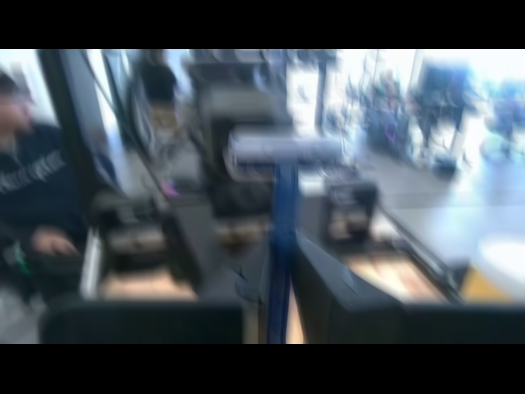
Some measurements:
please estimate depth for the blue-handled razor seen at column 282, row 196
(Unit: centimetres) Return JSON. {"answer_cm": 10}
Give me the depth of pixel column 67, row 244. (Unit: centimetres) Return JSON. {"answer_cm": 70}
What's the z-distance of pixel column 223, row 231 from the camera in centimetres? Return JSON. {"answer_cm": 17}
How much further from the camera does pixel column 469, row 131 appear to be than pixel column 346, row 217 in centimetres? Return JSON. {"answer_cm": 426}
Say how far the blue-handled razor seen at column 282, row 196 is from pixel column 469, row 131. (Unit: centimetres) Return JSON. {"answer_cm": 570}
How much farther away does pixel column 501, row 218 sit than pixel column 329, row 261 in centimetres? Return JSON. {"answer_cm": 259}
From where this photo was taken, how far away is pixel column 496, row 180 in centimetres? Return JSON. {"answer_cm": 355}
